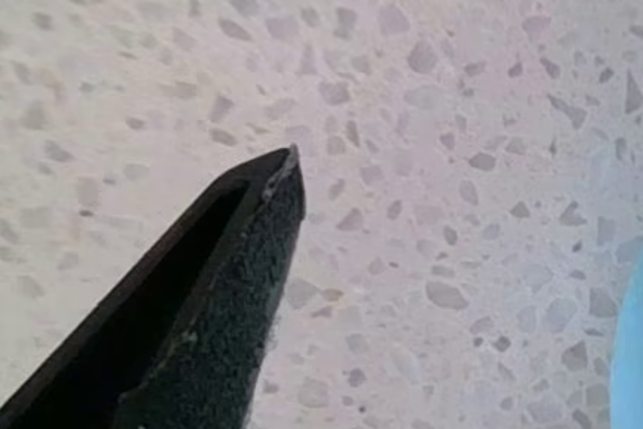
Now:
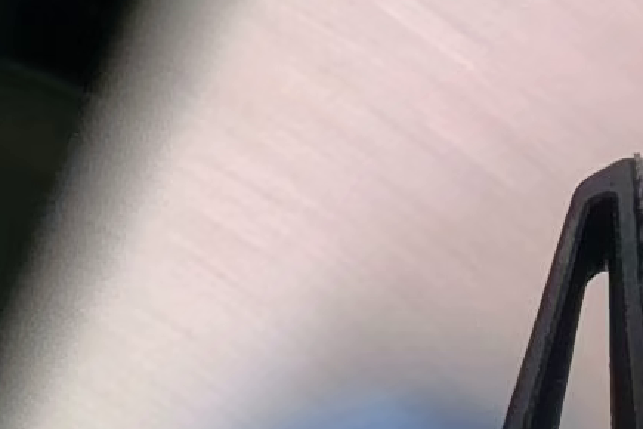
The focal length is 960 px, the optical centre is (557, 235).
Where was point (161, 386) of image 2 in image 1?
out of view
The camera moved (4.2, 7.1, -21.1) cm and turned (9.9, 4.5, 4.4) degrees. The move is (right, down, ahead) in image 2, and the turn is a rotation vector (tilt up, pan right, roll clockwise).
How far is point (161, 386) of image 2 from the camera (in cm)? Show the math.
Same point in image 1: out of view, so can't triangulate
Depth ≈ 32.6 cm
